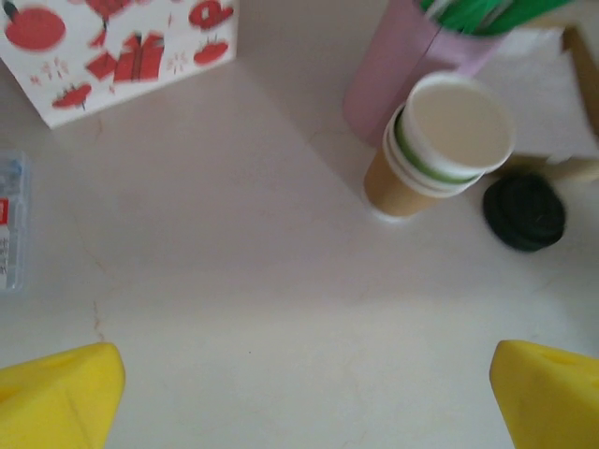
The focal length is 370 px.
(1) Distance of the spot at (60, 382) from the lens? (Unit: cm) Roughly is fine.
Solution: Estimated at 7 centimetres.
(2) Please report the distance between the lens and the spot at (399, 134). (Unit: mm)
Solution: Around 287 millimetres.
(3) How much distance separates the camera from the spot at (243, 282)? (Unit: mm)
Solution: Estimated at 332 millimetres.
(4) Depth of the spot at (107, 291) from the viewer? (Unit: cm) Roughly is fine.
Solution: Roughly 31 centimetres.
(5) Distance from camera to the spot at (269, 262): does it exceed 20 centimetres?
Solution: yes
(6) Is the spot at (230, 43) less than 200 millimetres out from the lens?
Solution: no
